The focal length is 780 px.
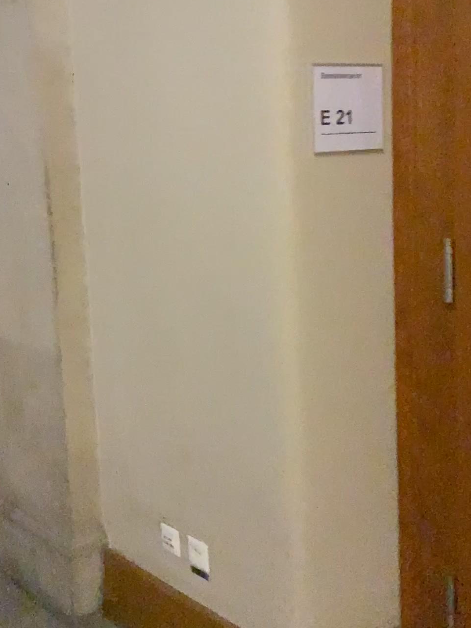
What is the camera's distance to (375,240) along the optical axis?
2.01m

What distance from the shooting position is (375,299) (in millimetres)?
2041

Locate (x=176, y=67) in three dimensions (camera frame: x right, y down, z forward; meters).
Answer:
(-0.16, -0.66, 2.05)

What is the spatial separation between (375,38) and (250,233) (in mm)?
573

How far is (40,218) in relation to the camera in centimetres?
248

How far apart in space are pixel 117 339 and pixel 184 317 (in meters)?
0.36

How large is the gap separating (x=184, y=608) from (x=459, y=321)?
1224 millimetres

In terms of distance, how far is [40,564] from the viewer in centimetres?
282

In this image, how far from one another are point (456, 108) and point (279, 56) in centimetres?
44

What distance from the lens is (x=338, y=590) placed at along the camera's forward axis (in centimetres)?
212

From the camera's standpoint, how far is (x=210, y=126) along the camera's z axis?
2003 mm

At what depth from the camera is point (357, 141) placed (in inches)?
74.6

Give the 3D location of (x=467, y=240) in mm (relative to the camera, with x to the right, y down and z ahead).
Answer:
(560, -177, 1873)

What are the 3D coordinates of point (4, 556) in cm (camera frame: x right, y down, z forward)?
(-87, 91, 303)

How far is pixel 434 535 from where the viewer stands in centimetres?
213

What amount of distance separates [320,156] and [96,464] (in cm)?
136

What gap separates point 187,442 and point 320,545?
0.49 m

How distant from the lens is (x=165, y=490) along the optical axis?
7.99 feet
